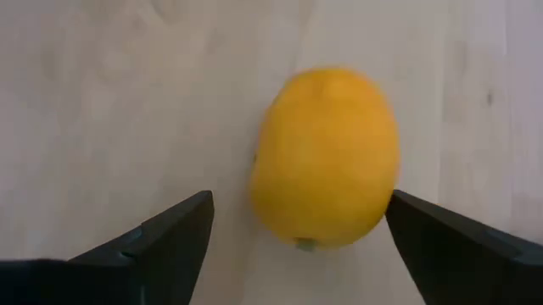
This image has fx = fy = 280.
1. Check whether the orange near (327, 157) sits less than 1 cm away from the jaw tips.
No.
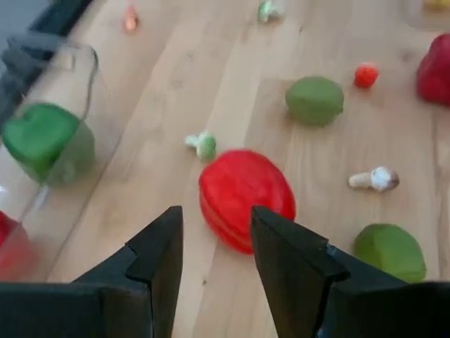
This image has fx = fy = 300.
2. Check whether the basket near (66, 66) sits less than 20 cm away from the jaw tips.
No.
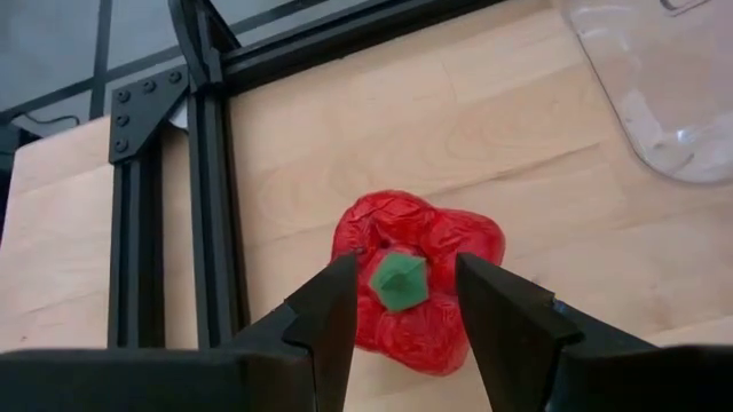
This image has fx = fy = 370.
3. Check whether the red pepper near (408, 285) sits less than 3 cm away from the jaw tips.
Yes.
